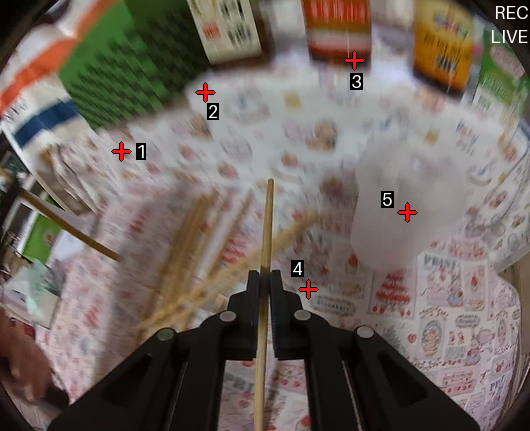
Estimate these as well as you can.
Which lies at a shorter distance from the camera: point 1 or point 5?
Point 5

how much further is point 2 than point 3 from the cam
37 millimeters

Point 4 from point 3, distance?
214 millimeters

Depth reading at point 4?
183 millimeters

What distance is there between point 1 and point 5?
370 millimeters

